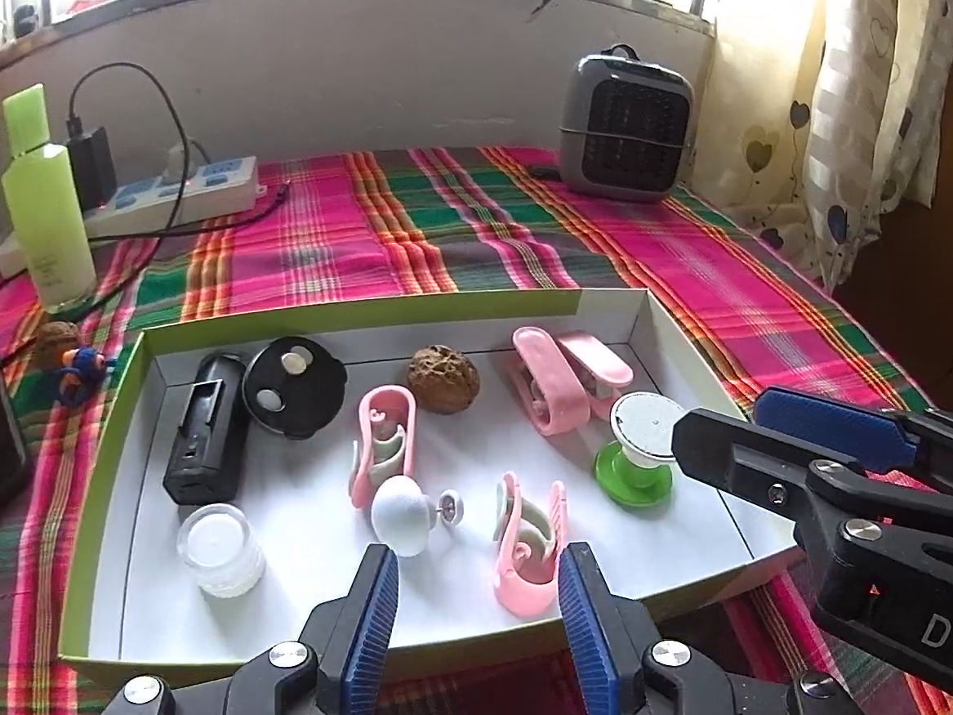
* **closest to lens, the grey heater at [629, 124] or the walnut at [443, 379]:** the walnut
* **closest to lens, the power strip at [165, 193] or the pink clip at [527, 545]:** the pink clip
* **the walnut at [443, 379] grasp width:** 3.0 centimetres
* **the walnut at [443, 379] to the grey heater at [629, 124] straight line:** 32.2 centimetres
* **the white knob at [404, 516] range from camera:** 15.4 centimetres
